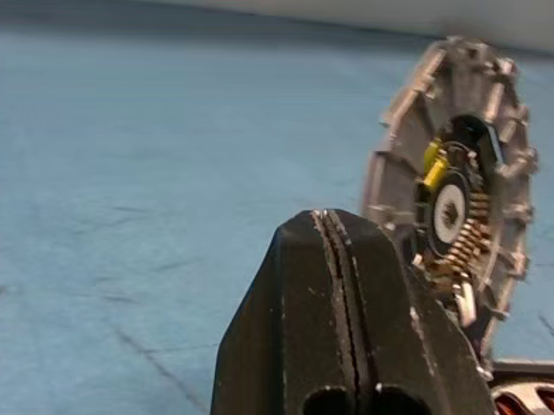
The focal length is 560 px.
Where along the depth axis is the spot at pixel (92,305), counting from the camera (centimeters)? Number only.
19.8

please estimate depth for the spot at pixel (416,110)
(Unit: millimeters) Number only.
123

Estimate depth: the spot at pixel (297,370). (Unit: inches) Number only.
2.5

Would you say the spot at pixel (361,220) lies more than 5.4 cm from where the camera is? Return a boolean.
true

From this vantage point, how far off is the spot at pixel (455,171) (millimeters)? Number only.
145

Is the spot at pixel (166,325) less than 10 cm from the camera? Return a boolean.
false

